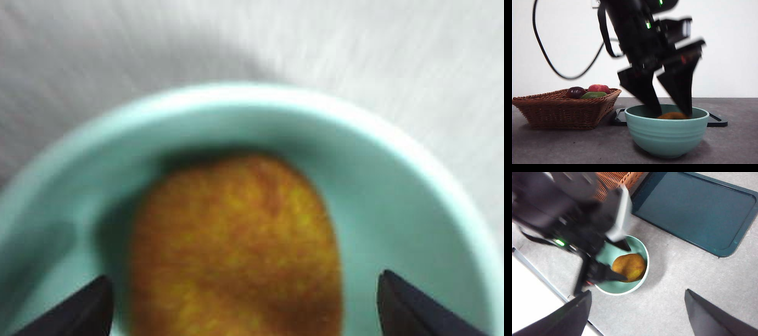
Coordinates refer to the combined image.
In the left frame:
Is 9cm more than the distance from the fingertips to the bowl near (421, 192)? yes
